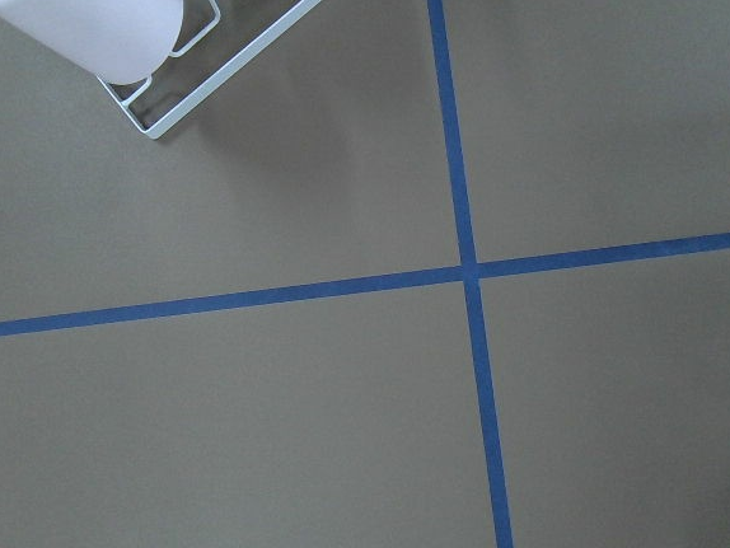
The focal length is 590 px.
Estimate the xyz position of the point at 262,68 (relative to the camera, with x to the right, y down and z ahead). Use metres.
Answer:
(-0.070, -0.142, 0.409)

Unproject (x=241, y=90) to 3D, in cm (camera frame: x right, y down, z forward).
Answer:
(-8.5, -12.6, 41.0)

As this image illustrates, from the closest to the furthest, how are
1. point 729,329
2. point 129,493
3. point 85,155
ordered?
point 729,329 → point 129,493 → point 85,155

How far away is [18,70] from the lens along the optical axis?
433mm

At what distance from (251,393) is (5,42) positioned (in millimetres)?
317

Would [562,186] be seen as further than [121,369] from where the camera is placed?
No

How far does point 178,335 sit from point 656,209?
32.0cm

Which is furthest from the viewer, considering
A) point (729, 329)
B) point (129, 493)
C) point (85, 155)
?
point (85, 155)

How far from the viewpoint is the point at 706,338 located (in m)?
0.359

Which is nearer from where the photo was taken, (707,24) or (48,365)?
(707,24)

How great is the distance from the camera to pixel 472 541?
1.197 ft

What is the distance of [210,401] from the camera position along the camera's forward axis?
393 millimetres

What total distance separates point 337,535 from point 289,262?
18.0 centimetres

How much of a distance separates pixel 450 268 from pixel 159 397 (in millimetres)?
213

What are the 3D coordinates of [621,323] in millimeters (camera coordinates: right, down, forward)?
(158, 31, 366)

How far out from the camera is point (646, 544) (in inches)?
13.89

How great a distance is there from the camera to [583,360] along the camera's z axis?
36.7 cm

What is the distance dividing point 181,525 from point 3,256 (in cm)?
22.8

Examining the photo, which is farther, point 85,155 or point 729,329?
point 85,155

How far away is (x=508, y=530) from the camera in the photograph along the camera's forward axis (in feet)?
1.190

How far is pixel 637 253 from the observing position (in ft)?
1.207

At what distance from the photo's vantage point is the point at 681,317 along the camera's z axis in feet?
1.188

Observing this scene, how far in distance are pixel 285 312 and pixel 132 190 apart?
0.139 metres
